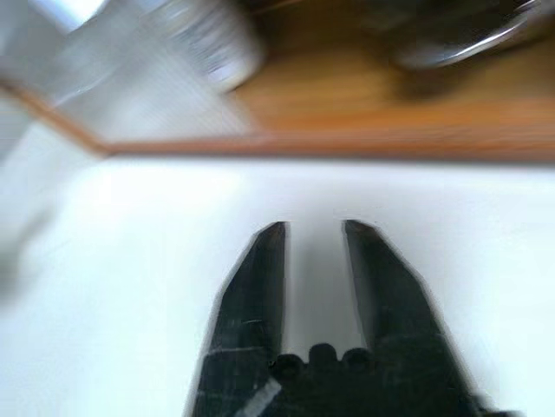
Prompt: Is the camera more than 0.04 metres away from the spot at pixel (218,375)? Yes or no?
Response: yes

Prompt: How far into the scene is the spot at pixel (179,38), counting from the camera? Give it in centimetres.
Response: 21.1 centimetres

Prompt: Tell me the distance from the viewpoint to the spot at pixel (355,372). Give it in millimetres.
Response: 60 millimetres

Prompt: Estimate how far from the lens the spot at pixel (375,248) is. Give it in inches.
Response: 3.4 inches

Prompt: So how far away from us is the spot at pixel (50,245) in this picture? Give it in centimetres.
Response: 31.9 centimetres

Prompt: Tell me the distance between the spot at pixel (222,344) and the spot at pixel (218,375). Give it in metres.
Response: 0.006 metres

